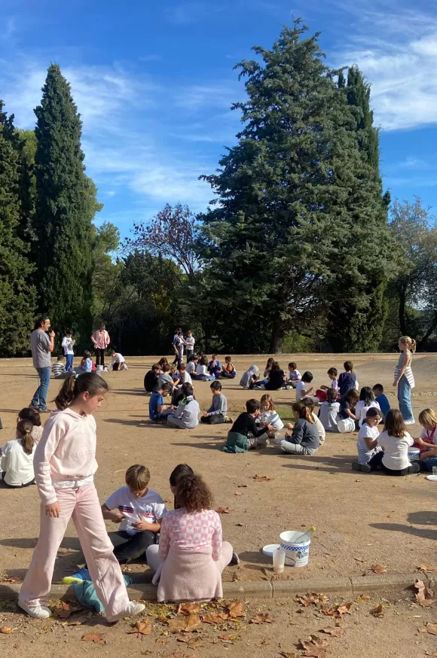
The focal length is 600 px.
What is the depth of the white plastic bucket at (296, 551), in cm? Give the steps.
Opposite edges: (295, 530), (295, 567)
Actual span ≈ 31.2 cm
Span in pixels = 567 - 530 = 37 px
Distance from the camera = focal length · actual span / span in pixels = 600 · 31.2 / 37 = 505.9 cm
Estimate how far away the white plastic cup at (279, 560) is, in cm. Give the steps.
Opposite edges: (279, 547), (279, 574)
Actual span ≈ 22.4 cm
Span in pixels = 574 - 547 = 27 px
Distance from the camera = focal length · actual span / span in pixels = 600 · 22.4 / 27 = 497.8 cm
